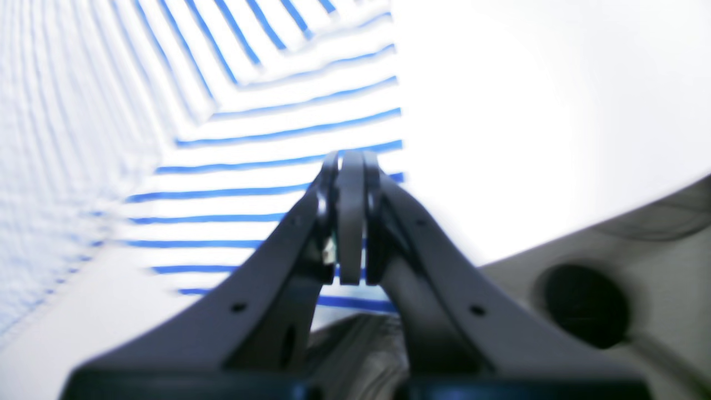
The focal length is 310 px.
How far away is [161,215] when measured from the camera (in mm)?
208

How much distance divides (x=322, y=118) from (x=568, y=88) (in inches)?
5.23

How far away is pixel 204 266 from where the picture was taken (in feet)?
0.652

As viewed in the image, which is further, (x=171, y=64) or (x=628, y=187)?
(x=171, y=64)

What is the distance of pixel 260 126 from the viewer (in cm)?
19.3

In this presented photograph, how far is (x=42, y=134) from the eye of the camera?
23.5 cm

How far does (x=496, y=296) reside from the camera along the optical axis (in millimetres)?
62

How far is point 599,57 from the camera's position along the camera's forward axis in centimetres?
15.3

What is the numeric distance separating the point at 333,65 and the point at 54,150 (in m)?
0.229

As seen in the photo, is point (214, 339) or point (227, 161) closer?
point (214, 339)

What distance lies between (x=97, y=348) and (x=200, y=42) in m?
0.232

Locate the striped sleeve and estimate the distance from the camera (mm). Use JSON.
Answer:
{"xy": [250, 150], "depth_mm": 194}

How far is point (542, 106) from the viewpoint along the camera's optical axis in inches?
6.21

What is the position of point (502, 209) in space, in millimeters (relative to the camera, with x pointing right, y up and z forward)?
(77, -5, 160)

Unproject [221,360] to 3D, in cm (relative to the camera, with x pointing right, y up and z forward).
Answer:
(-2.1, -2.5, 4.7)

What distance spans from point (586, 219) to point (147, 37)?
29.7cm

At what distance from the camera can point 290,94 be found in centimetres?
18.9
